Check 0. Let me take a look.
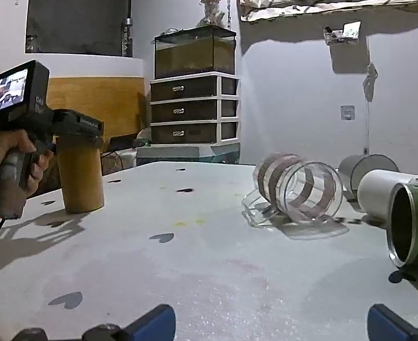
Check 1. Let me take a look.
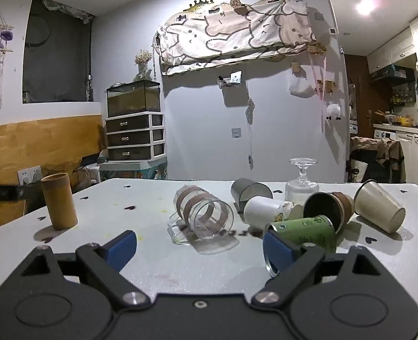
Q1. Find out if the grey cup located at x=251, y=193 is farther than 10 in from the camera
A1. Yes.

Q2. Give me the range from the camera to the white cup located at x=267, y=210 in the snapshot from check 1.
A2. About 14.4 in.

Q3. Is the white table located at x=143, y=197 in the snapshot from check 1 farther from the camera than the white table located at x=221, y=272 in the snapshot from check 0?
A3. Yes.

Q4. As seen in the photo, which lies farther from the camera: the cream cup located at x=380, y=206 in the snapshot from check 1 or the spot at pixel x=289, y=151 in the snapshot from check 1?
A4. The spot at pixel x=289, y=151 in the snapshot from check 1.

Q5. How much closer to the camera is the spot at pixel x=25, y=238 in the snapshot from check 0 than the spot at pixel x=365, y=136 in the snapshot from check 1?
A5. 88.6 in.

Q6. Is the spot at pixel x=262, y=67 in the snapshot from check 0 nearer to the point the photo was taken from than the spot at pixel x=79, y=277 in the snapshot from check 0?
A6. No.

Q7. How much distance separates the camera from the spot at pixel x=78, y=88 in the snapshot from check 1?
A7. About 54.7 in.

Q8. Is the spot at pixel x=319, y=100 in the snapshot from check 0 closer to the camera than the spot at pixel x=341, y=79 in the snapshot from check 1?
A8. No.

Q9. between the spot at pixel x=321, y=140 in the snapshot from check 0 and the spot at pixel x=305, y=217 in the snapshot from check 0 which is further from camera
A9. The spot at pixel x=321, y=140 in the snapshot from check 0.

